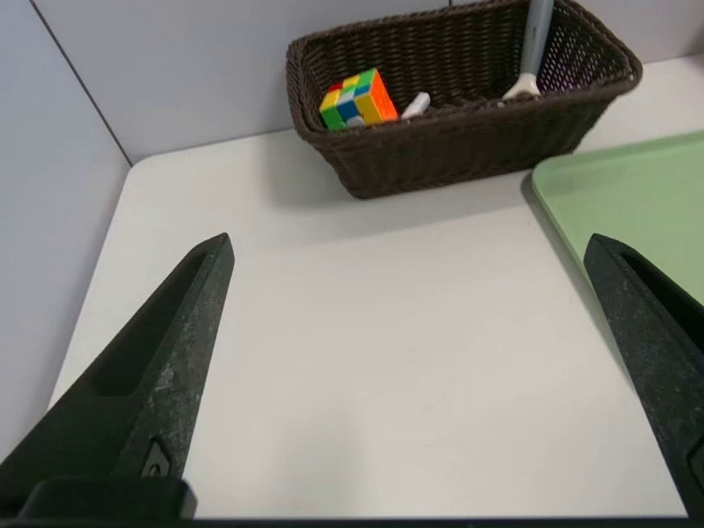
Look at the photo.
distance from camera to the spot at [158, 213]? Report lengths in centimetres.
I'd estimate 51 centimetres.
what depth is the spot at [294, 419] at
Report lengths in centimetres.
Looks like 33 centimetres.
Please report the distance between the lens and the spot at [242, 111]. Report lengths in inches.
Roughly 22 inches.
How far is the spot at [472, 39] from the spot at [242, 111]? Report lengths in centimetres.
roughly 27 centimetres
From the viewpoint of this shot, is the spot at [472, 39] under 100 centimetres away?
yes
